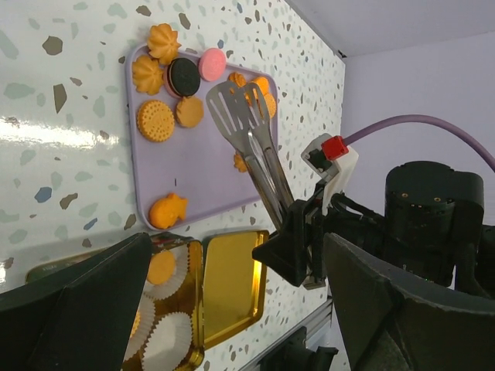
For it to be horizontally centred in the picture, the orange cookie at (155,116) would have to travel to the right.
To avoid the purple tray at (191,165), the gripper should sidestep right.
